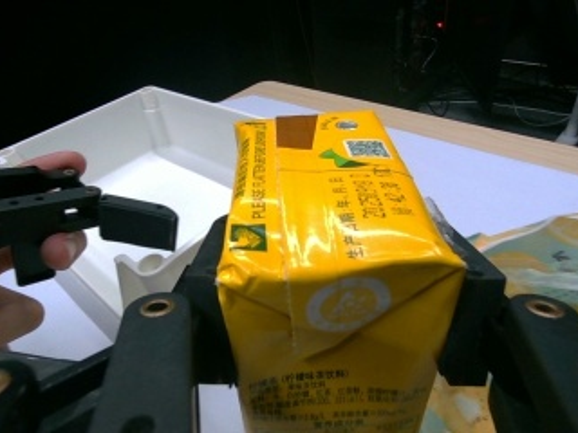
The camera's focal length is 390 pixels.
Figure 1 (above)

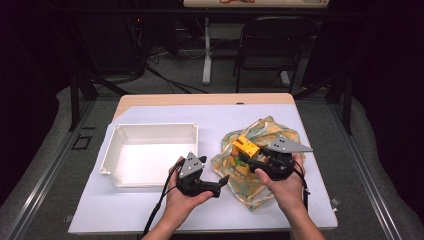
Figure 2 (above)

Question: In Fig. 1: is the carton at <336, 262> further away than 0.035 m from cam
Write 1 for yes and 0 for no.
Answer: 1

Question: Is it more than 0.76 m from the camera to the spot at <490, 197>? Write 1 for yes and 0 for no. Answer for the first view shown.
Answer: 0

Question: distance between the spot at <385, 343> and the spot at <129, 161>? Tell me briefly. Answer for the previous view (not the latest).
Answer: approx 0.484 m

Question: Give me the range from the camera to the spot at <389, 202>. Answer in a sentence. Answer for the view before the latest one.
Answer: It's 0.075 m away.

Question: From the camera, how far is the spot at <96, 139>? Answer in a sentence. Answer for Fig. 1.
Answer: The depth is 0.456 m.

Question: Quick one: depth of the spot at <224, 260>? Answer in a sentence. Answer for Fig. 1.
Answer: Its depth is about 0.067 m.

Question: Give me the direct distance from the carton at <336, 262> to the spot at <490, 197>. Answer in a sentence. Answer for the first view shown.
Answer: I'd say 0.350 m.

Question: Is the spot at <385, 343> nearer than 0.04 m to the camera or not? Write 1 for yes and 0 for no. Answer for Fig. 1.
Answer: 0

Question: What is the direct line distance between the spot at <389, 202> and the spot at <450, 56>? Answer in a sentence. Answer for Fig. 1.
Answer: I get 2.091 m.

